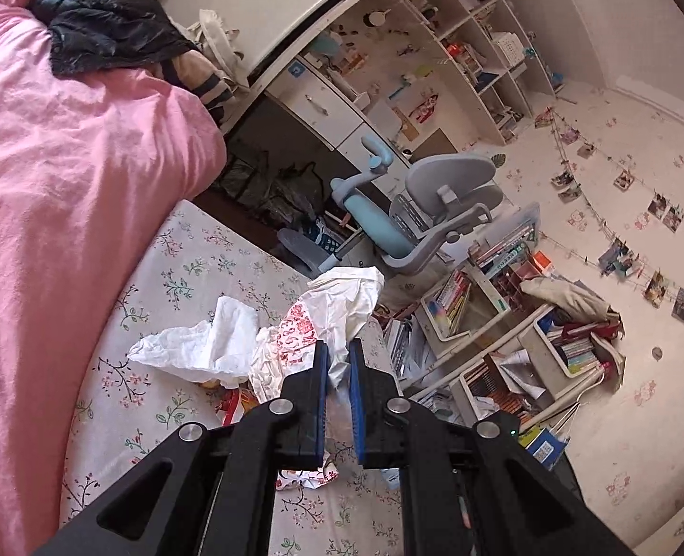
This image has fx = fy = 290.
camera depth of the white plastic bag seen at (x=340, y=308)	13.0cm.
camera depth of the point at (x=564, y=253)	104.1cm.
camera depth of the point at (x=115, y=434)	14.8cm.
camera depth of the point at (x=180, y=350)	20.0cm.
